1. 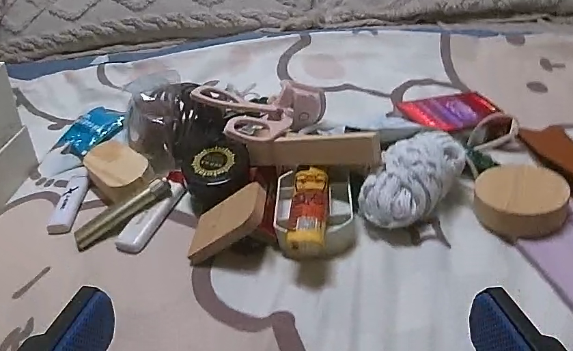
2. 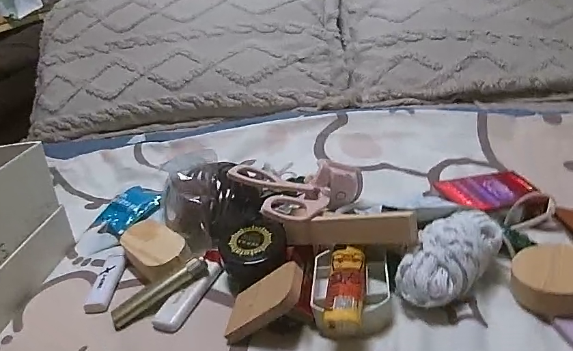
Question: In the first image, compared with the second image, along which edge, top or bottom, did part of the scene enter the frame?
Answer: bottom

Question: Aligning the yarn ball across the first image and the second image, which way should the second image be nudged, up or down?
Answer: up

